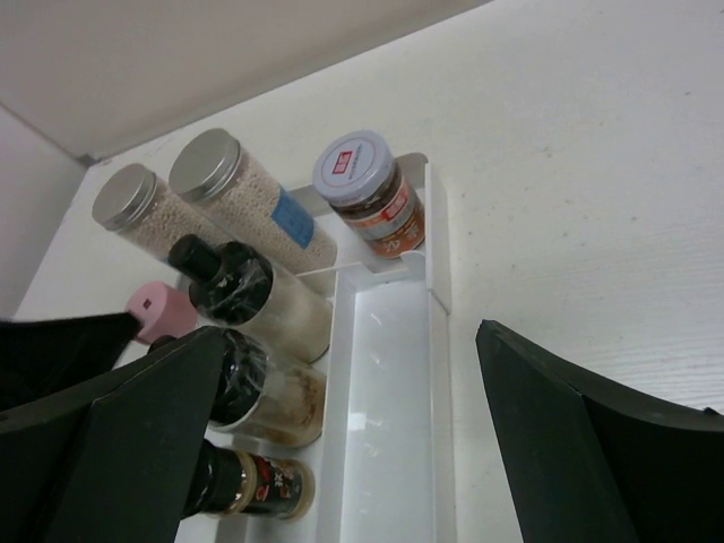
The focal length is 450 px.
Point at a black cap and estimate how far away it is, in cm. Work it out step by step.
Location: (192, 255)
Edges: (174, 244), (217, 273)
Size in the image = √((217 − 174)² + (273 − 244)²) = 52 px
True size ≈ 3.2 cm
Depth = focal length × true size ÷ size in the image = 450 × 3.2 ÷ 52 = 27.7 cm
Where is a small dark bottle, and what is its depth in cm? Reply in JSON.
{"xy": [240, 289], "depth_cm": 28.7}
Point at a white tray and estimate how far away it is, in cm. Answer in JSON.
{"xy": [380, 458], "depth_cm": 30.6}
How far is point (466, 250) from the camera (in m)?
0.357
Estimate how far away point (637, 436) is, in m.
0.061
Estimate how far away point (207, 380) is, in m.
0.134
